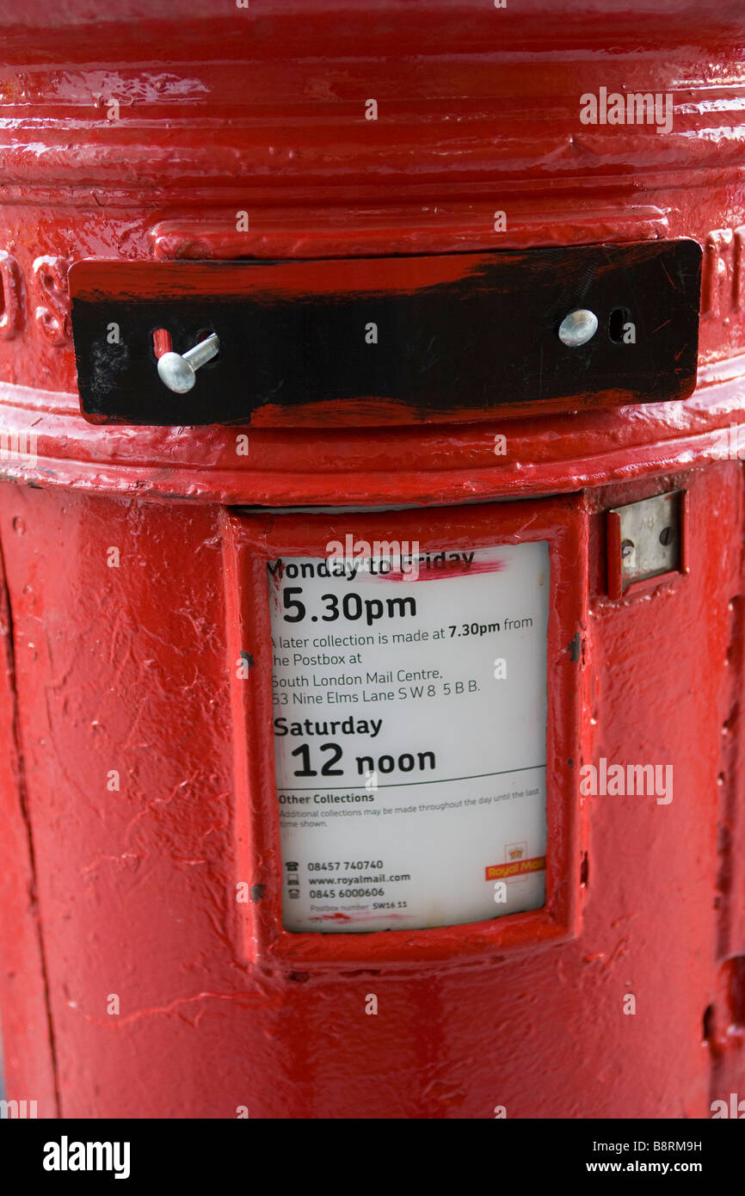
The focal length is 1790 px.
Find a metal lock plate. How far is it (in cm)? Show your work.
Position in the image: (390, 335)
Endpoints: (79, 345), (696, 325)
Span in pixels = √((696 - 79)² + (345 - 325)²) = 617 px
Real span ≈ 26.2 cm
Depth = focal length × real span / span in pixels = 1790 × 26.2 / 617 = 76.0 cm
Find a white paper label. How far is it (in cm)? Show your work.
Position in the image: (411, 736)
Endpoints: (401, 929), (422, 552)
Span in pixels = √((422 - 401)² + (929 - 552)²) = 378 px
Real span ≈ 17.6 cm
Depth = focal length × real span / span in pixels = 1790 × 17.6 / 378 = 83.3 cm
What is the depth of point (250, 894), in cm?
84.4
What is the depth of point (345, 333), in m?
0.752
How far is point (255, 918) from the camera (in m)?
0.848
